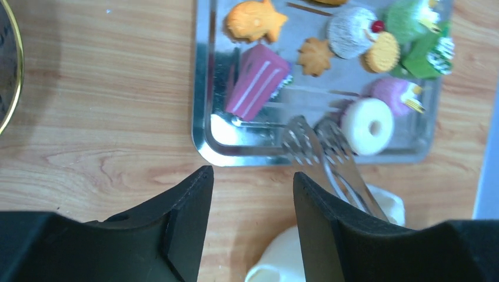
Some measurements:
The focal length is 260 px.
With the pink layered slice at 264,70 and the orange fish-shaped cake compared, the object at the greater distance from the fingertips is the orange fish-shaped cake.
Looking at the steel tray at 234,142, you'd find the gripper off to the right in this shot.
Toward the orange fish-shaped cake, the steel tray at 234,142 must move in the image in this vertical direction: up.
